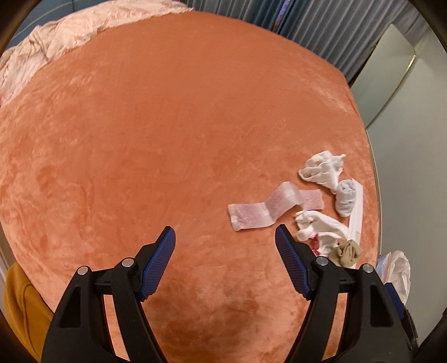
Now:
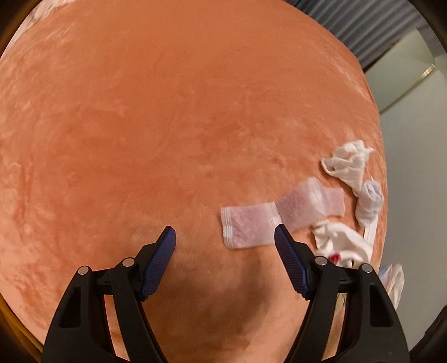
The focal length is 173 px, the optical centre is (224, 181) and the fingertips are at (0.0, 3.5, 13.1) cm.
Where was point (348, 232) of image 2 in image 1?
[323, 217]
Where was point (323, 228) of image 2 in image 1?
[301, 215]
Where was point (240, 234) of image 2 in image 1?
[242, 220]
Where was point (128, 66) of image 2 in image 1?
[155, 118]
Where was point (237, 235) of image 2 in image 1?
[240, 221]
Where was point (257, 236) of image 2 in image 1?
[253, 222]
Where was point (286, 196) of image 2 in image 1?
[270, 196]
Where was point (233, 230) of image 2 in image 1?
[237, 218]
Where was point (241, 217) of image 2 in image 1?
[241, 210]
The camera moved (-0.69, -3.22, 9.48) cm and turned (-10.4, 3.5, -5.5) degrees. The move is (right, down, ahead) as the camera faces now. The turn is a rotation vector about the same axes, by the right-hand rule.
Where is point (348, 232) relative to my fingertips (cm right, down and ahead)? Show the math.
Same point in image 1: (323, 217)
Lens distortion: too large to triangulate
Depth: about 14.6 cm
Right of the camera: about 13.5 cm
Down from the camera: about 5.6 cm
From the fingertips = (right, down, depth) - fingertips = (13.5, 5.6, 14.6) - (0.0, 3.5, 13.1) = (13.5, 2.1, 1.5) cm
Between the fingers? no
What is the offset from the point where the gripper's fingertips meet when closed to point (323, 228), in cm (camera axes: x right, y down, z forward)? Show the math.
Same point in image 1: (301, 215)
Lens distortion: too large to triangulate
Depth: about 15.6 cm
Right of the camera: about 10.4 cm
Down from the camera: about 5.0 cm
From the fingertips = (right, down, depth) - fingertips = (10.4, 5.0, 15.6) - (0.0, 3.5, 13.1) = (10.4, 1.5, 2.5) cm
Between the fingers? no
